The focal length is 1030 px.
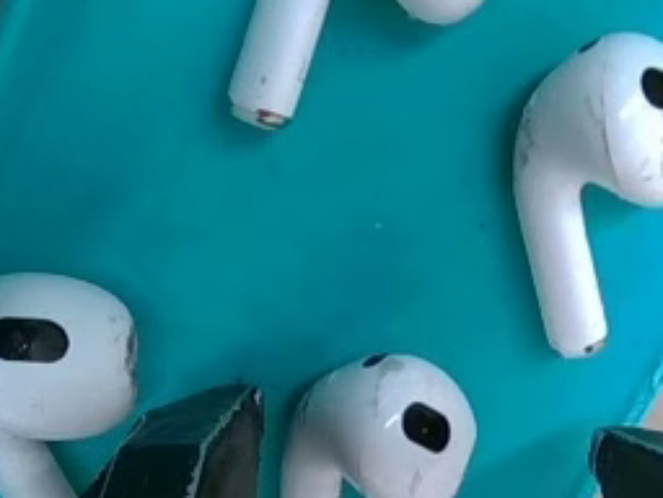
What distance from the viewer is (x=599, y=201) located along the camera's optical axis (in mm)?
105

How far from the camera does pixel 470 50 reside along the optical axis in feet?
0.33

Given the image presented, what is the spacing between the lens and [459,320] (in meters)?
0.10

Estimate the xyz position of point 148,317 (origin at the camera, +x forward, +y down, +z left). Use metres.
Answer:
(0.098, 0.007, 0.017)

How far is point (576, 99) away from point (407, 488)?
39mm

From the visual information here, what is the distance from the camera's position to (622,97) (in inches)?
3.68

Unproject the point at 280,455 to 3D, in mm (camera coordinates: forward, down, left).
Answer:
(104, 21, 5)

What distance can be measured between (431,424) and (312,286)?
18 millimetres

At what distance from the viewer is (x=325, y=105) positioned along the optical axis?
0.10 metres

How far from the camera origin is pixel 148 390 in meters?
0.10

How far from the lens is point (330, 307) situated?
0.333 ft

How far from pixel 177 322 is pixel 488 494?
38 millimetres

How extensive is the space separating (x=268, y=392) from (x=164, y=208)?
0.02 meters

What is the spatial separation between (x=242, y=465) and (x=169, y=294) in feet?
0.06

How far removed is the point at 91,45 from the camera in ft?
0.30

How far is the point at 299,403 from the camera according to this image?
102 millimetres

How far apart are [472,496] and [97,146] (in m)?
0.05

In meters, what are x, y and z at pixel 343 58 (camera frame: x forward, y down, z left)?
(0.097, -0.017, -0.001)
